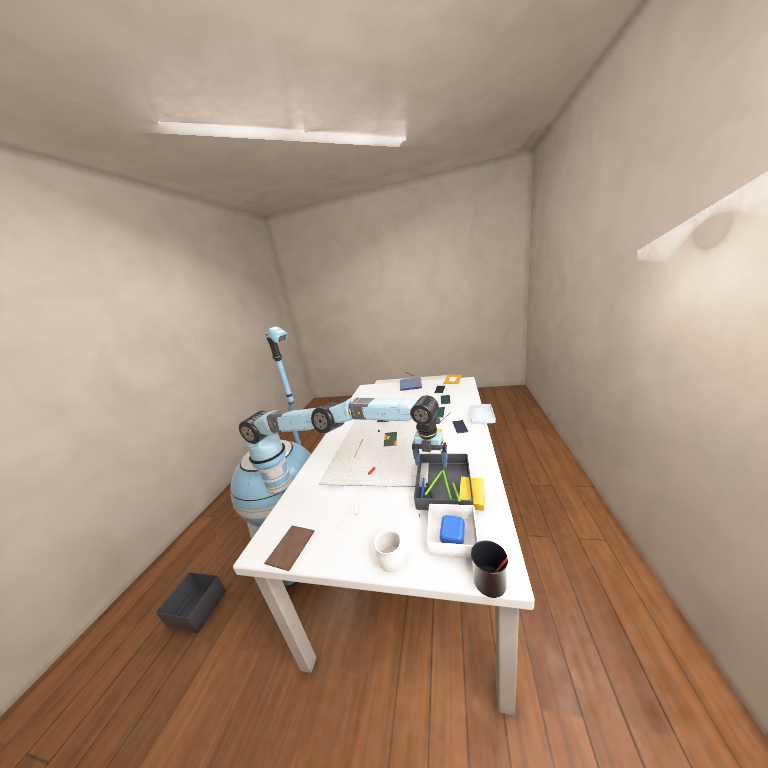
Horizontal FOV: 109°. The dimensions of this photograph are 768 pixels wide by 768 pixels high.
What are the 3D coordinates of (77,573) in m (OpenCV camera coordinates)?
(-1.765, 1.091, 1.571)

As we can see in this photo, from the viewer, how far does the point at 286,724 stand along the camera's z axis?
3.657ft

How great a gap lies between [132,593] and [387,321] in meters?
3.345

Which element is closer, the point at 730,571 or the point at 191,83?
the point at 730,571

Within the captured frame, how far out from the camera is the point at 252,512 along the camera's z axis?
1.520m

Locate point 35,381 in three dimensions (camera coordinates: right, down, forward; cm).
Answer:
(-187.1, -1.3, 146.4)

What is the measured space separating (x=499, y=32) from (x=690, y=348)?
1.618 meters

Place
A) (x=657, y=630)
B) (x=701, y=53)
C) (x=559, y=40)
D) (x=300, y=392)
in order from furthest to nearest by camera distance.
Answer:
(x=300, y=392)
(x=559, y=40)
(x=657, y=630)
(x=701, y=53)

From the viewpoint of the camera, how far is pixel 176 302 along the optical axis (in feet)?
7.411

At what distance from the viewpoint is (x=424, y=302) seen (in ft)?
11.392

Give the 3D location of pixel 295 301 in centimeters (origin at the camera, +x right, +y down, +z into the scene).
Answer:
(-123.6, -115.2, 380.8)

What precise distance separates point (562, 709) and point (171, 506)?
257.1 centimetres

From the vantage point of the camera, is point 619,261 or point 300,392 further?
point 300,392

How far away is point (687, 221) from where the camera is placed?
106.9cm

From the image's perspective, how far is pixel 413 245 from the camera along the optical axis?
3.244 meters

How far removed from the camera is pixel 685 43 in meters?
1.024

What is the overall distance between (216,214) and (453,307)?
8.995 ft

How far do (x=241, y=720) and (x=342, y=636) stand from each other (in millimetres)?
472

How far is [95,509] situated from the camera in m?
1.668

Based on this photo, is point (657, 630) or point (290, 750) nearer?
point (290, 750)

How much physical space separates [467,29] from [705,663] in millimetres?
2816

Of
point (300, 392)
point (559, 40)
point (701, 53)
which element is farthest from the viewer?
point (300, 392)

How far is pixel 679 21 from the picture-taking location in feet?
3.418
